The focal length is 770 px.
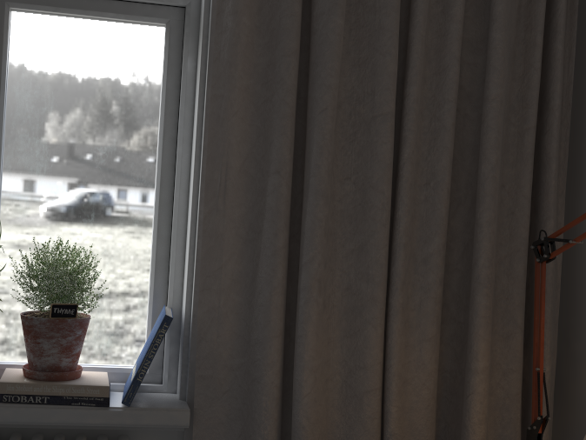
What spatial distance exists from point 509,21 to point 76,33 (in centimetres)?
101

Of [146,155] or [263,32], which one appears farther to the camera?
[146,155]

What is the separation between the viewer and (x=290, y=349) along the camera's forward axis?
1747 millimetres

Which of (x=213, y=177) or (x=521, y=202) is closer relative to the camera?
(x=213, y=177)

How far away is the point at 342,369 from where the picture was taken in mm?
1729

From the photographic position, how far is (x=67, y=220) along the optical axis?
5.96 ft

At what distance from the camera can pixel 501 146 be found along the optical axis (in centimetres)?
178

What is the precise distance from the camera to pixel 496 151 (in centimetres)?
176

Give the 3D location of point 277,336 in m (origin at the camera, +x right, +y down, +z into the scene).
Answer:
(-0.03, 0.25, 1.67)

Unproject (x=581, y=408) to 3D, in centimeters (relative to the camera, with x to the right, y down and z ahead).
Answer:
(66, 43, 181)

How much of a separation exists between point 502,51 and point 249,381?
93 centimetres

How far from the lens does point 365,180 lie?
1733 mm

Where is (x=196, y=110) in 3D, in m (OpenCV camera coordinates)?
(-0.23, -0.25, 1.80)

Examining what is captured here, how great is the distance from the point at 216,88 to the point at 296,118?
203 mm

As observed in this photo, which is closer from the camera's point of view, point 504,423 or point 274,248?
point 274,248

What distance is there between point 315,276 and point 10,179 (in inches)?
29.9

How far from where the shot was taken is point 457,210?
185cm

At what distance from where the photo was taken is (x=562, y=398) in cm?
189

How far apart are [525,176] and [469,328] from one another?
0.38m

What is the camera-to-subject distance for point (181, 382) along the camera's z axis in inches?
69.4

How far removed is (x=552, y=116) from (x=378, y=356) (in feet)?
2.23
